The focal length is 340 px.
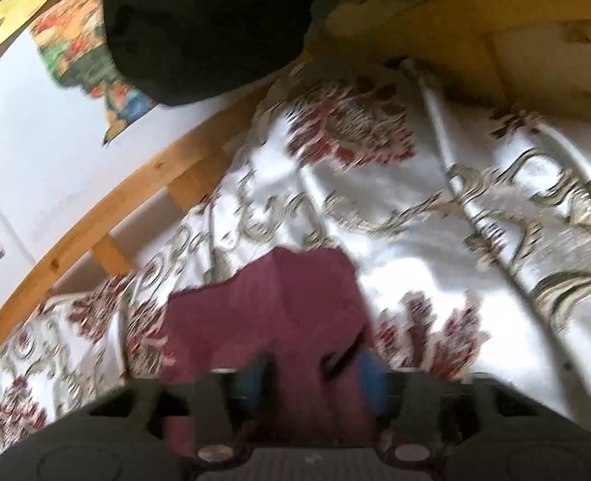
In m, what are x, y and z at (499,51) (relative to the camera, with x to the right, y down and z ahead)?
(0.192, -0.192, 0.245)

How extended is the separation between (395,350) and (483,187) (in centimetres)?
13.3

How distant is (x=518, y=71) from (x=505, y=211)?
18.9 cm

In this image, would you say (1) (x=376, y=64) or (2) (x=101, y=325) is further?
(2) (x=101, y=325)

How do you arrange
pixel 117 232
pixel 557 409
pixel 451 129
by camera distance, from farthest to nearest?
pixel 117 232 > pixel 451 129 > pixel 557 409

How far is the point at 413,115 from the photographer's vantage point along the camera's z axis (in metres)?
0.32

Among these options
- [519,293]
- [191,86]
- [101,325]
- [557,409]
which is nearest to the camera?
[557,409]

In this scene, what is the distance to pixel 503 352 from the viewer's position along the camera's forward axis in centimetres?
11.4

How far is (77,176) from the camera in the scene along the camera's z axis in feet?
1.81

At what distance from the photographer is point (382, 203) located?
0.27m

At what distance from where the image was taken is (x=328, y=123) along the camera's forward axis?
347 mm

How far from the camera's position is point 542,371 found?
9.5 centimetres

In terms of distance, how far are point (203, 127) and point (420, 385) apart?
540 mm

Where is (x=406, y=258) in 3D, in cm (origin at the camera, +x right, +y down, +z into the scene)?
(7.1, 1.1, 20.8)

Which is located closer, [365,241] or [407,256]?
[407,256]

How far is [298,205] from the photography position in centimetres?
32.3

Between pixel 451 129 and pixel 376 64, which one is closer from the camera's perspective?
pixel 451 129

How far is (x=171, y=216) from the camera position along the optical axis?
0.58 metres

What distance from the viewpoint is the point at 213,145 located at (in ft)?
1.78

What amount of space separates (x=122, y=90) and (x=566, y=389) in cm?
70.8

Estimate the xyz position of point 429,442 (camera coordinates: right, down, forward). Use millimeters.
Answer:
(26, 39, 53)

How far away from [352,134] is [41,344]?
0.62 metres

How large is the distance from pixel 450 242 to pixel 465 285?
5.0 cm
